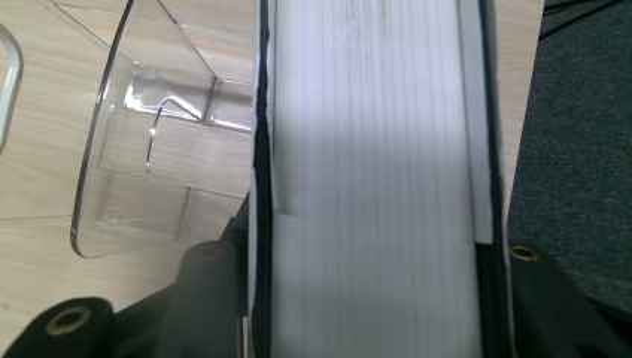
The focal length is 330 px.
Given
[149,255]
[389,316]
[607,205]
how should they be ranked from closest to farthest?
[389,316] < [149,255] < [607,205]

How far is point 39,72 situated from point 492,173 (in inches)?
14.40

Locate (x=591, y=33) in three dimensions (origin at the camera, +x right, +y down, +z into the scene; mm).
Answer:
(813, -428, 951)

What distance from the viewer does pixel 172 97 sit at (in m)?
0.278

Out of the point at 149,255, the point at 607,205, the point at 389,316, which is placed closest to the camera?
the point at 389,316

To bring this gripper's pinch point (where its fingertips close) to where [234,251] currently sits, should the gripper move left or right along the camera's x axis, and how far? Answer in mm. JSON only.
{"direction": "left", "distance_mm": 28}

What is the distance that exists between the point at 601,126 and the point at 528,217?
0.340m

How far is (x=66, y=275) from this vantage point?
0.890ft

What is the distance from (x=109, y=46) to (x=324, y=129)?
0.305 metres

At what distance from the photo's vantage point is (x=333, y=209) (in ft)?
0.209

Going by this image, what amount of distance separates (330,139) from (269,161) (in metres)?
0.013

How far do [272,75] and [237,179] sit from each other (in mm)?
216

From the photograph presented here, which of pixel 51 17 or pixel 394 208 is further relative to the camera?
pixel 51 17

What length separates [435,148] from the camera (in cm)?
6.4

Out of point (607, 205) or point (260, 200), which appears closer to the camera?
point (260, 200)

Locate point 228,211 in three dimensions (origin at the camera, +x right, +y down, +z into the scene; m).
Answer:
(-0.073, 0.027, 0.271)

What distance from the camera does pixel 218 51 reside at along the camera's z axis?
28.1 cm

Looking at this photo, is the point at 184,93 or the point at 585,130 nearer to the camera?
the point at 184,93

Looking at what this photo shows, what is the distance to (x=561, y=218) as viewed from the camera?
914 mm

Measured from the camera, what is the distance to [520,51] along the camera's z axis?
0.273 m

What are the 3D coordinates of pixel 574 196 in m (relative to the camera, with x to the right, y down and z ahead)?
(0.739, 0.050, 0.916)

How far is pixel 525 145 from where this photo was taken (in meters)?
0.931

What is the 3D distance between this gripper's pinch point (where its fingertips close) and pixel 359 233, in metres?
0.049

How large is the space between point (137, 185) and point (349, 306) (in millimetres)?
264

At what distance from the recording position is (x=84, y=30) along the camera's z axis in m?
0.285

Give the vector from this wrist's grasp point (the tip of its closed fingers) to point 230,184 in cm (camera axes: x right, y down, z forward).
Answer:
(-8.1, -0.2, 16.0)

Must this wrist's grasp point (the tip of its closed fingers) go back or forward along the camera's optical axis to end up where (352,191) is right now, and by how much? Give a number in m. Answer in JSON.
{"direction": "back", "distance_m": 0.049}
